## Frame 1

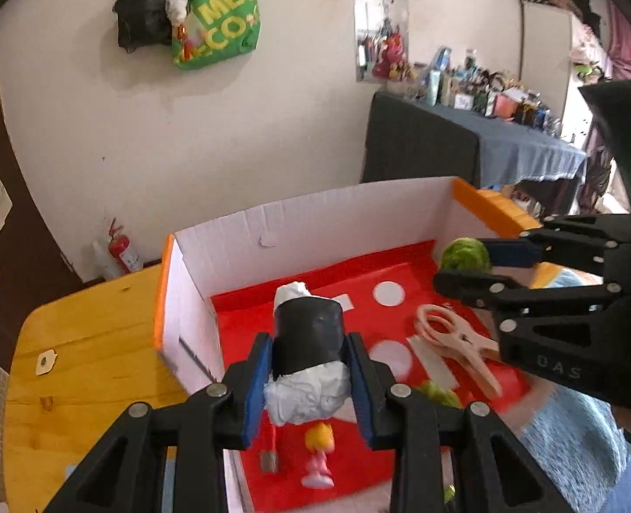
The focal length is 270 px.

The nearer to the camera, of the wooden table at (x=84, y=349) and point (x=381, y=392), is point (x=381, y=392).
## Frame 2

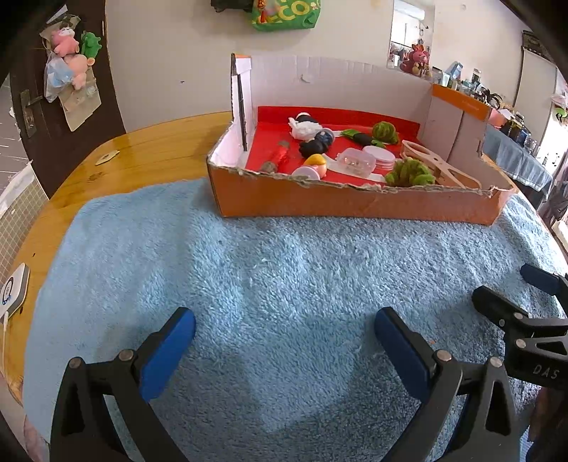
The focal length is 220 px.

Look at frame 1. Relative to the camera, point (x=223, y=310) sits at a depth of 0.272m.
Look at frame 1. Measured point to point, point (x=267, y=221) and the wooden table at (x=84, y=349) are 0.305m apart.
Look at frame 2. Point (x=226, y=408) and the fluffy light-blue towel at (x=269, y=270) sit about 0.085m from each other.
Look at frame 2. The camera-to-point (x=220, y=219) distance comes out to 0.162m.
